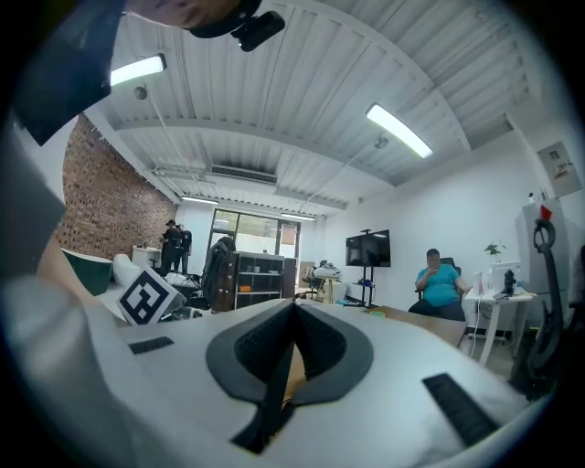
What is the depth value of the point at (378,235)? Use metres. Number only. 2.582
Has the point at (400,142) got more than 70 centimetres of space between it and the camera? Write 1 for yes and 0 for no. 1
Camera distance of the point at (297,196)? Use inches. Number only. 155.5
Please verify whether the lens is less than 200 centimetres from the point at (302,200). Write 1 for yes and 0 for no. 0
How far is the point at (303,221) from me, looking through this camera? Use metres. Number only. 5.095
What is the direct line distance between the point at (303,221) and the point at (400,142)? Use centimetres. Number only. 384.2
